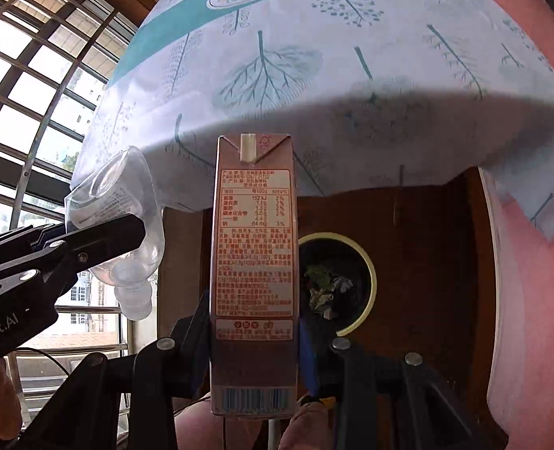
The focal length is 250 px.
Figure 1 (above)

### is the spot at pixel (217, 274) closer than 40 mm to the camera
Nope

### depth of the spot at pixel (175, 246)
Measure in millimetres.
Roughly 711 mm

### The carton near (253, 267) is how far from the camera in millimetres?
Roughly 101 mm

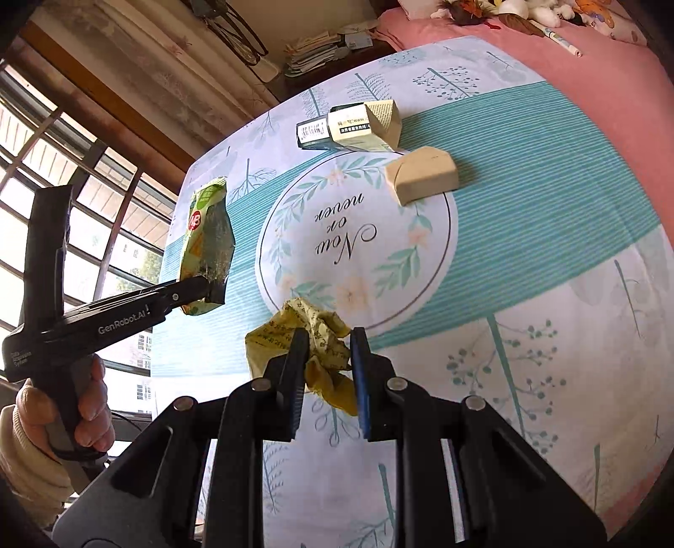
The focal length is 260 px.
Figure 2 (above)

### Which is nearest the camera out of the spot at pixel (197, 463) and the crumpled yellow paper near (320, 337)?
The spot at pixel (197, 463)

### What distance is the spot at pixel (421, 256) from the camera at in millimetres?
Roughly 185 mm

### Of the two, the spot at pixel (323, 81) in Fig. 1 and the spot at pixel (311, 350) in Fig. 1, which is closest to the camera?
The spot at pixel (311, 350) in Fig. 1

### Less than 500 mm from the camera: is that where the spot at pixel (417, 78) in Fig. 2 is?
Yep

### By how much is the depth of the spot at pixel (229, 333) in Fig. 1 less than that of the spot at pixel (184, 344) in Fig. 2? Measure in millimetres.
182 mm

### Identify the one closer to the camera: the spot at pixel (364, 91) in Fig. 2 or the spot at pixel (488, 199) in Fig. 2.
The spot at pixel (488, 199) in Fig. 2

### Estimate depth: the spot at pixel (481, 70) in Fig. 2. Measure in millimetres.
Roughly 226 mm

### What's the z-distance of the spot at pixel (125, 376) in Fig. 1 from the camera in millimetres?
Roughly 57 mm

